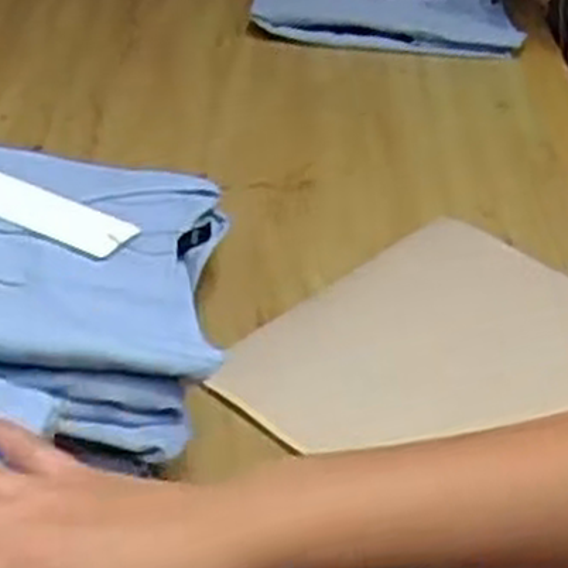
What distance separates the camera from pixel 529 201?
0.874 meters

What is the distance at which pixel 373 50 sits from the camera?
1.077 meters

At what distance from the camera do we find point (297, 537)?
0.449m

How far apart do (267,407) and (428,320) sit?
0.450ft

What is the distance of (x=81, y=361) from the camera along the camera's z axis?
57.3 cm

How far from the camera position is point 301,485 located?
456 millimetres

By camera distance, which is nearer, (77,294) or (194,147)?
(77,294)

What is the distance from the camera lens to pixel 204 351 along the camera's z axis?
57.9 cm

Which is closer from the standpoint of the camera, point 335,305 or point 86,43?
point 335,305

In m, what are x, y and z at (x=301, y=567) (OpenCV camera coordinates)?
(0.008, 0.110, 0.451)

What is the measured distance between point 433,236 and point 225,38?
0.433 metres

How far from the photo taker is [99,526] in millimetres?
443

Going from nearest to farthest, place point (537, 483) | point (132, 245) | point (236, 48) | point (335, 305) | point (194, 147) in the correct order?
point (537, 483), point (132, 245), point (335, 305), point (194, 147), point (236, 48)

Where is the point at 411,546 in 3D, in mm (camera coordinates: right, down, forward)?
(52, 103, 452)

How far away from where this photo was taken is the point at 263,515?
1.475 feet

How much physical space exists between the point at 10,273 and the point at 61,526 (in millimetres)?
204

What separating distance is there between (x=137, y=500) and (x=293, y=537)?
0.206 feet

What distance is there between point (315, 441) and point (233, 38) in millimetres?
593

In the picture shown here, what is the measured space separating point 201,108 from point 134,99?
6.3cm

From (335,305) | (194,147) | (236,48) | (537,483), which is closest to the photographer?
(537,483)

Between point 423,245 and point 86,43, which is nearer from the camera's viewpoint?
point 423,245

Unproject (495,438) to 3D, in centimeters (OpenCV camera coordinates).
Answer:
(8.8, 6.4, 46.3)

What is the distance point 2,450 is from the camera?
1.614 feet
